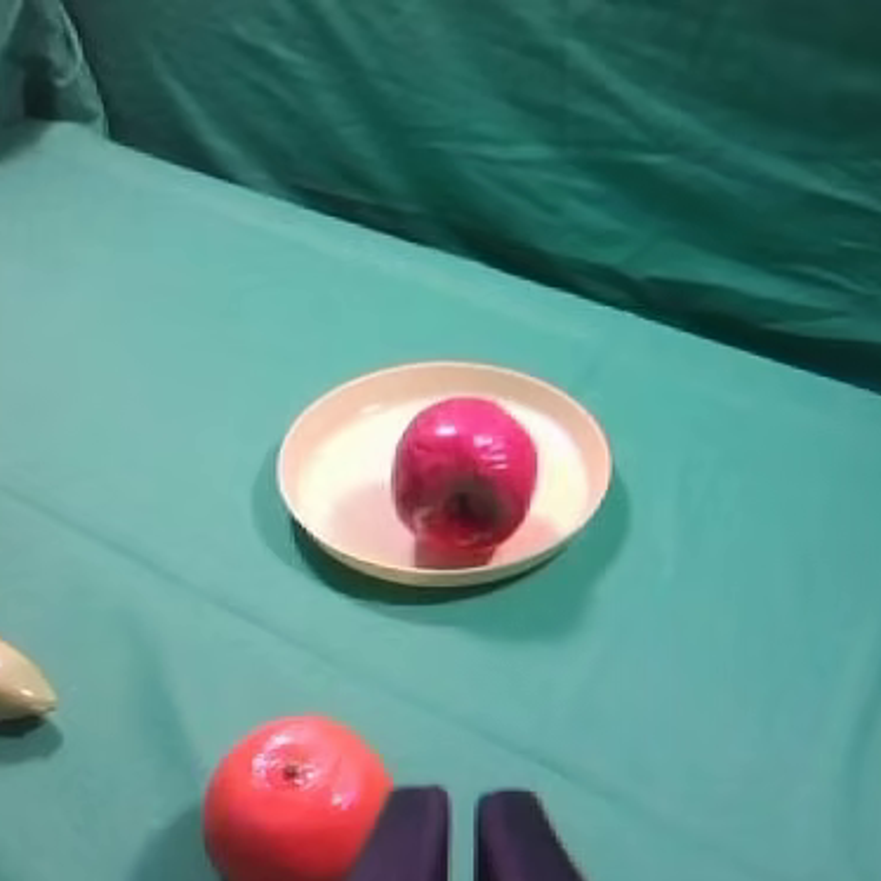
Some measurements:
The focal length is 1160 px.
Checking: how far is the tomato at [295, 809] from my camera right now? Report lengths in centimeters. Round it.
approximately 43 cm
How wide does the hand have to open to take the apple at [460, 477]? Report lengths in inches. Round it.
approximately 3 in
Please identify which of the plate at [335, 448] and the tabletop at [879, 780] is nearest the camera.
the tabletop
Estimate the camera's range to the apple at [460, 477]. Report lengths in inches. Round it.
approximately 22 in
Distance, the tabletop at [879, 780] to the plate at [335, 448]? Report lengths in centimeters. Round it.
approximately 34 cm
